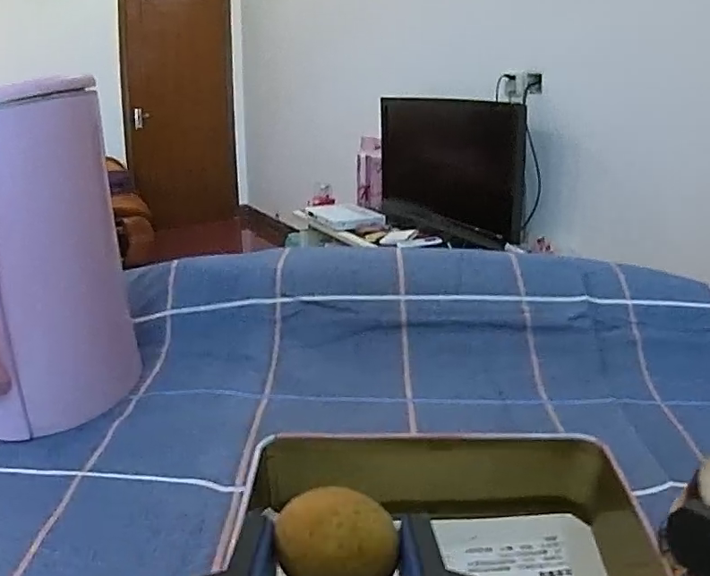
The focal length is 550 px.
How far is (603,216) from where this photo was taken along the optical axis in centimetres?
145.8

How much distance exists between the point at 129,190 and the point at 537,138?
262.3cm

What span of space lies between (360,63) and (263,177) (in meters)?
1.638

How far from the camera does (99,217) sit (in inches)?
12.22

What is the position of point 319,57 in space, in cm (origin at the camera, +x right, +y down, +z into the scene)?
(-18.7, -130.3, 288.2)

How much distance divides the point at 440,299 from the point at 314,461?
19.3 cm

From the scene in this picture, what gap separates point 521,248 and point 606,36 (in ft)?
2.289

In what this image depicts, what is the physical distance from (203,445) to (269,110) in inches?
145.76

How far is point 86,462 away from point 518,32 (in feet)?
5.834

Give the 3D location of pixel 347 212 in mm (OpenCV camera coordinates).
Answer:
(-28, -313, 2246)

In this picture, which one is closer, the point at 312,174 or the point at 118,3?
the point at 312,174

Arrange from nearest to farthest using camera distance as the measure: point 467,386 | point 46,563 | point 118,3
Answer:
point 46,563 < point 467,386 < point 118,3

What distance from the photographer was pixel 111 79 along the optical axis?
3.608 metres

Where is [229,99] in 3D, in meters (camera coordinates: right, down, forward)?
(-0.967, -1.531, 4.120)

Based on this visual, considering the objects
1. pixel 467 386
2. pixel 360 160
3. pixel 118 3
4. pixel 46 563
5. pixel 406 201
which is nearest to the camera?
pixel 46 563

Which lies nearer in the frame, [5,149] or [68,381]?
[5,149]

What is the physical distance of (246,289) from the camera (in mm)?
403

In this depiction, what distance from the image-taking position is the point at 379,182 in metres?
2.301

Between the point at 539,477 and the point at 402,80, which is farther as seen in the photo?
the point at 402,80

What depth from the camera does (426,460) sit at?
22.2cm

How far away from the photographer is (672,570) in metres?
0.141

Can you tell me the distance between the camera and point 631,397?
33.3 centimetres

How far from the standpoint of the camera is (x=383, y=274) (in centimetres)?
40.3
